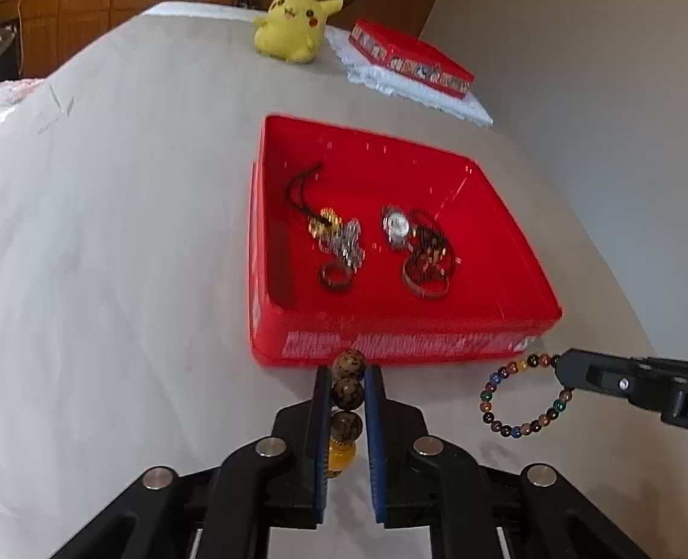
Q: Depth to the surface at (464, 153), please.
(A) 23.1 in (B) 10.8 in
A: (A) 23.1 in
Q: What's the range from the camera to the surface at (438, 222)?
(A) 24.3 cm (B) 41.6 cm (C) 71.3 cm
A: (B) 41.6 cm
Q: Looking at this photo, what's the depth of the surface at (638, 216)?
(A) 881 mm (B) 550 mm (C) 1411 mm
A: (A) 881 mm
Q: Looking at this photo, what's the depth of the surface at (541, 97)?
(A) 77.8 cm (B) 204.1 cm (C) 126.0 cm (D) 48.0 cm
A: (C) 126.0 cm
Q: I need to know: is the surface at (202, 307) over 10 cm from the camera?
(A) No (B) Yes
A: (B) Yes
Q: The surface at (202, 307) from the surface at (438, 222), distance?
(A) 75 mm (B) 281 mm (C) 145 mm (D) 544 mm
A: (B) 281 mm
